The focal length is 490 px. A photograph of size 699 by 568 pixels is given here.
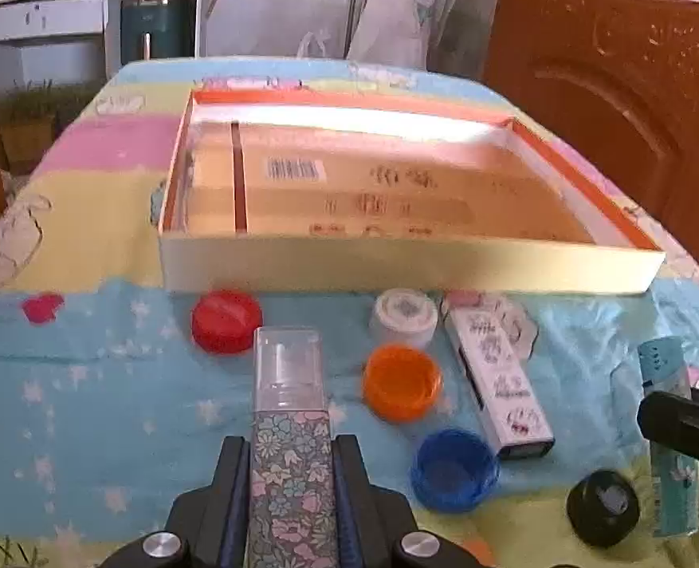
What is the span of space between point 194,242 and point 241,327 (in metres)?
0.043

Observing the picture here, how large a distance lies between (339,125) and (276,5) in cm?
179.5

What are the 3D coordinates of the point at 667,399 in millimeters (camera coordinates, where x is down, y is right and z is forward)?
(40, 122, 154)

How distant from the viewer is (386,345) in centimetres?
19.4

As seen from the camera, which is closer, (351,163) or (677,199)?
(351,163)

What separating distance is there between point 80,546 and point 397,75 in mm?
670

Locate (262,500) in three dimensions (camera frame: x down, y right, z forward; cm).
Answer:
(4.7, -1.8, 9.8)

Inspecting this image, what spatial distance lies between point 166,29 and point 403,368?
68.90 inches

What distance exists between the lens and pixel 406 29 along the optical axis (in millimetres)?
1378

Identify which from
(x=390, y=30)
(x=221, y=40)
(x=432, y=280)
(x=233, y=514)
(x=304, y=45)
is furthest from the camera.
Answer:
(x=221, y=40)

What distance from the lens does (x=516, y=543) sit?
0.478 ft

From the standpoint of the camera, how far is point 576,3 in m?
0.769

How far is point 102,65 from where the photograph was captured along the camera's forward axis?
5.153 feet

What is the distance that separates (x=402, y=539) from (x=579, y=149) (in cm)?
92.3

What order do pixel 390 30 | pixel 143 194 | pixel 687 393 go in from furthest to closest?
pixel 390 30
pixel 143 194
pixel 687 393

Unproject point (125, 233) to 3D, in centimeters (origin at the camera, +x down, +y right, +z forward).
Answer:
(-2.9, -12.1, 24.7)

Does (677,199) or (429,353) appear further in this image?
(677,199)

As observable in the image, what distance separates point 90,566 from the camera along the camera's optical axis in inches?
4.42

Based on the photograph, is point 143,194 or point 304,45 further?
point 304,45

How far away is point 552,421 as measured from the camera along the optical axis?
0.627ft

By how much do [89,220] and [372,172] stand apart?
19.0cm

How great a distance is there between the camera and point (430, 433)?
0.180 meters

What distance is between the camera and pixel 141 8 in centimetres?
143.4
